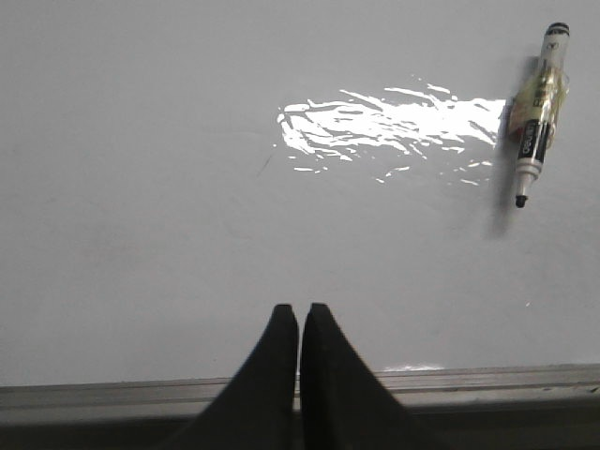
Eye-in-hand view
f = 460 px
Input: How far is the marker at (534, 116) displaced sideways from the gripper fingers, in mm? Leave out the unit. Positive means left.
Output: -145
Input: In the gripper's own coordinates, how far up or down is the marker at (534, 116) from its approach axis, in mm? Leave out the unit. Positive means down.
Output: -24
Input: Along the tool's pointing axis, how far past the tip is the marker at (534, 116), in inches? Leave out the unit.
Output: 7.3
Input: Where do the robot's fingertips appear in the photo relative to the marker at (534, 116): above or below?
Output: below
